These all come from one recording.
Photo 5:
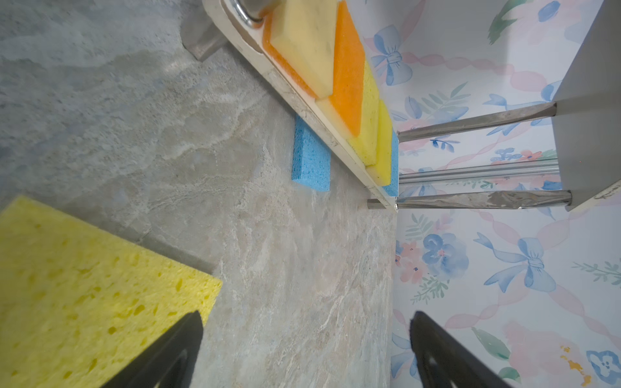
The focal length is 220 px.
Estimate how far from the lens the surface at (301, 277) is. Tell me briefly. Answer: About 0.294m from the camera.
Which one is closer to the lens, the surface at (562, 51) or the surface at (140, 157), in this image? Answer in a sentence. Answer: The surface at (140, 157) is closest.
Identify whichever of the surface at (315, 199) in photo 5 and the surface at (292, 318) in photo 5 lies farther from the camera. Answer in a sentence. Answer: The surface at (315, 199) in photo 5 is the farther one.
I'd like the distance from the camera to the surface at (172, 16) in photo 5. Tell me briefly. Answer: Roughly 0.168m.
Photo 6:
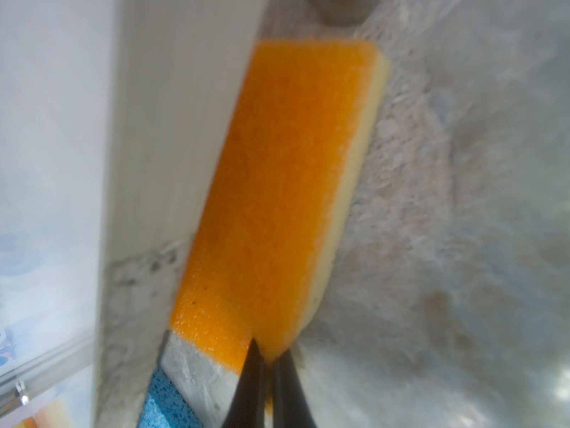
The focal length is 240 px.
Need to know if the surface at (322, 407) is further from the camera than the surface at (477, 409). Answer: Yep
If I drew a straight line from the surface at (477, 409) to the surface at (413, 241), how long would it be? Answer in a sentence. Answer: The distance is about 0.047m.
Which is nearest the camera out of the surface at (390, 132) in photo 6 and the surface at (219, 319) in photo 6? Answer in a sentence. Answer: That's the surface at (390, 132) in photo 6.
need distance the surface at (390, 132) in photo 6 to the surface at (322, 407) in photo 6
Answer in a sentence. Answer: It's about 0.103m.
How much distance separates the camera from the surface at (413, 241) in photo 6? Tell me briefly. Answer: Approximately 0.071m.
